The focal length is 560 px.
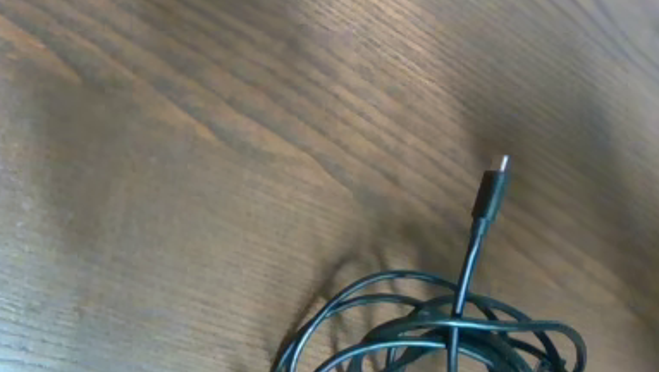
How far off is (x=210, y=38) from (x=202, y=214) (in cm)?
9.4

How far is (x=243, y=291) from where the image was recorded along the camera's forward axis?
0.30 meters

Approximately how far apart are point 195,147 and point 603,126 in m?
0.33

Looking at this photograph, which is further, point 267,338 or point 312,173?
point 312,173

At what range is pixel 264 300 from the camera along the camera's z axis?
302mm

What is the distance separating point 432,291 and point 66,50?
25.0cm

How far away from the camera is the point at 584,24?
0.45 meters

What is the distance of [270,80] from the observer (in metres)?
0.32

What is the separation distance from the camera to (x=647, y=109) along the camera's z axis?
478 mm

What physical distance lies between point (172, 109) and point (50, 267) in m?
0.10

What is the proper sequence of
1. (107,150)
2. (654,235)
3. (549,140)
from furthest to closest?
(654,235) → (549,140) → (107,150)

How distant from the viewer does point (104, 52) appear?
27.6cm

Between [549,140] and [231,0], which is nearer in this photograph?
[231,0]

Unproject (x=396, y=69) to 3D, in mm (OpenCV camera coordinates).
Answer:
(41, -72, 359)

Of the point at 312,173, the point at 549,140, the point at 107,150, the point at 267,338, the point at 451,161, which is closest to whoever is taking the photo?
the point at 107,150

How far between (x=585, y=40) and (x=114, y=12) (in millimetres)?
348

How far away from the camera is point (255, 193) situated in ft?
1.00

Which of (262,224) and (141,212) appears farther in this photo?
(262,224)

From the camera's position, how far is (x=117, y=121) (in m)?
0.28

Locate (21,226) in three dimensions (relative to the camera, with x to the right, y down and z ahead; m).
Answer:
(-0.142, 0.019, 0.250)

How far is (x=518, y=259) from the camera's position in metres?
0.40

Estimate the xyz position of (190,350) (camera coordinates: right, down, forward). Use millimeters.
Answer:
(-72, 85, 280)

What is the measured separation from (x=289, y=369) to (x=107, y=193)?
0.13 metres
